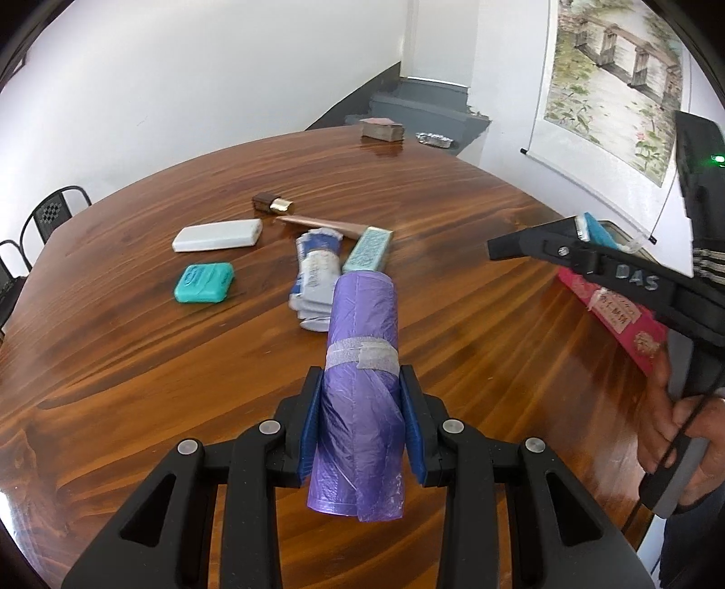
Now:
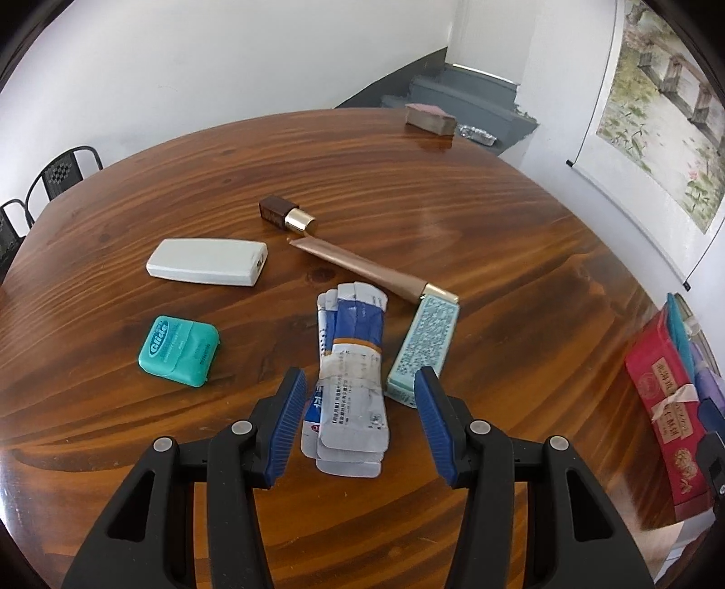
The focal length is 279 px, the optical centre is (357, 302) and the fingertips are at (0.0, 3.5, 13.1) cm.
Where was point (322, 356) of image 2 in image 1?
[301, 262]
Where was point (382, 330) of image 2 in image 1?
[339, 248]
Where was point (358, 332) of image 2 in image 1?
[322, 246]
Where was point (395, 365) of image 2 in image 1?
[347, 261]
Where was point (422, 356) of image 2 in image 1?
[365, 256]
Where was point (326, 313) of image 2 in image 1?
[303, 243]
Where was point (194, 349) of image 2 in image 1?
[218, 275]
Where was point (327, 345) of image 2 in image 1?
[304, 256]
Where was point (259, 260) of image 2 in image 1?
[257, 228]
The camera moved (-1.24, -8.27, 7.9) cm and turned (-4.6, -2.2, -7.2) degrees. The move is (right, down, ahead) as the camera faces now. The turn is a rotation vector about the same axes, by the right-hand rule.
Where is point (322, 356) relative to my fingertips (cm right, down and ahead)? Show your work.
Same point in image 1: (301, 262)
Lens distortion: small
With the camera's turn undone = (301, 262) rotated by (4.6, 2.2, 7.2) degrees = (318, 233)
Disparity in y = 233 − 356 = -123 px
Pixels from centre = 233 − 302 = -69 px
Depth = (focal length × move down − pixels from centre × move ahead) / disparity = (279 × (-8.27) − (-69) × 7.9) / (-123) = (-2307.33 − (-545.1)) / (-123) = -1762.23 / (-123) = 14.3 cm
Right of the camera = (x − centre x) × depth / focal length = (322 − 357) × 14.3 / 279 = -1.8 cm
Down from the camera = (y − centre y) × depth / focal length = (356 − 302) × 14.3 / 279 = 2.8 cm
From the fingertips = (right, down, depth) − fingertips = (-1.8, 2.8, 14.3) − (0.0, 3.5, 13.1) = (-1.8, -0.7, 1.2) cm
Is that point where the fingertips would close? maybe
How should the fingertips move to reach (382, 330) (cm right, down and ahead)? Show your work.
Same point in image 1: (339, 248)
Lens distortion: small
With the camera's turn undone = (339, 248) rotated by (4.6, 2.2, 7.2) degrees = (358, 223)
Disparity in y = 223 − 330 = -107 px
Pixels from centre = 223 − 302 = -79 px
Depth = (focal length × move down − pixels from centre × move ahead) / disparity = (279 × (-8.27) − (-79) × 7.9) / (-107) = (-2307.33 − (-624.1)) / (-107) = -1683.23 / (-107) = 15.7 cm
Right of the camera = (x − centre x) × depth / focal length = (382 − 357) × 15.7 / 279 = 1.4 cm
Down from the camera = (y − centre y) × depth / focal length = (330 − 302) × 15.7 / 279 = 1.6 cm
From the fingertips = (right, down, depth) − fingertips = (1.4, 1.6, 15.7) − (0.0, 3.5, 13.1) = (1.4, -1.9, 2.6) cm
Is that point where the fingertips would close? no
